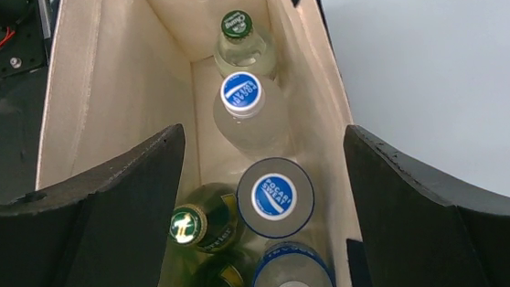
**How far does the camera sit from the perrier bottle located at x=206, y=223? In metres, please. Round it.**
0.26

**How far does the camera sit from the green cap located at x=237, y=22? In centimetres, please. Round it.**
31

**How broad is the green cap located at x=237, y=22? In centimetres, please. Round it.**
3

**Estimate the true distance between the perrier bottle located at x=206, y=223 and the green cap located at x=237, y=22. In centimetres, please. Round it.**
17

